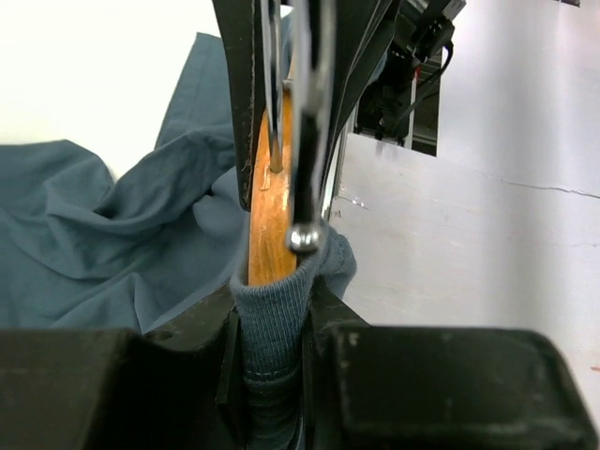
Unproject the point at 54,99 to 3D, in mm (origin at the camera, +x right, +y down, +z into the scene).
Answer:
(-279, -151, 427)

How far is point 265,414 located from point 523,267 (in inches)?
18.20

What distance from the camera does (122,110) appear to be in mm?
435

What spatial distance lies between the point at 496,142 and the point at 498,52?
16.2cm

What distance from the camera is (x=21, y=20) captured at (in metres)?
0.45

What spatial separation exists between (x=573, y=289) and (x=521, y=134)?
0.716 feet

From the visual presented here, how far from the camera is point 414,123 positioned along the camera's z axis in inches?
19.51

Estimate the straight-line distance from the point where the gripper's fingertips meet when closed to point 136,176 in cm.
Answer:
27.8

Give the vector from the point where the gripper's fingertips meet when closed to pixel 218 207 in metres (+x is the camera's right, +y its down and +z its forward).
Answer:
(-0.074, -0.039, 0.246)

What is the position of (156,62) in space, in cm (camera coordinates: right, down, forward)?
(-17.3, -21.1, 46.3)

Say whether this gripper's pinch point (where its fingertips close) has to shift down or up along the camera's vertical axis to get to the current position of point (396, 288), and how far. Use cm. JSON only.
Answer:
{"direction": "down", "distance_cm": 5.1}

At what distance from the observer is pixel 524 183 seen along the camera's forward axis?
48.9 cm

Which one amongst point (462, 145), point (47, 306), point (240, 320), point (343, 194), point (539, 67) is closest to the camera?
point (240, 320)

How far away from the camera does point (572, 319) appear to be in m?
0.44

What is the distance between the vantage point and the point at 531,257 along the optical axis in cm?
45.4

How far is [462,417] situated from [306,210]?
2.27 inches

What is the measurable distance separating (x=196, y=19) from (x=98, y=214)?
309mm

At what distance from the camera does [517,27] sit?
57.6 cm

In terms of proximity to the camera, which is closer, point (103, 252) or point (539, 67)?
point (103, 252)

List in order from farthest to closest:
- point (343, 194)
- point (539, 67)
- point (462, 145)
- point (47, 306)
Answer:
point (539, 67) → point (462, 145) → point (343, 194) → point (47, 306)

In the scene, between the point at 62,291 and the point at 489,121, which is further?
the point at 489,121

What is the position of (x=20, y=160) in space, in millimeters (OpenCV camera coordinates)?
(-284, -71, 379)

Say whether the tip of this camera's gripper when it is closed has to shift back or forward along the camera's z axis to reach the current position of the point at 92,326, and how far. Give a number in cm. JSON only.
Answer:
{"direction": "forward", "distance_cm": 18.2}

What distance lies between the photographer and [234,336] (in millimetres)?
78

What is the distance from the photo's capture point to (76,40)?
17.95 inches

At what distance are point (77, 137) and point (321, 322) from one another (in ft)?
1.43

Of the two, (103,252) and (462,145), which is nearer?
(103,252)
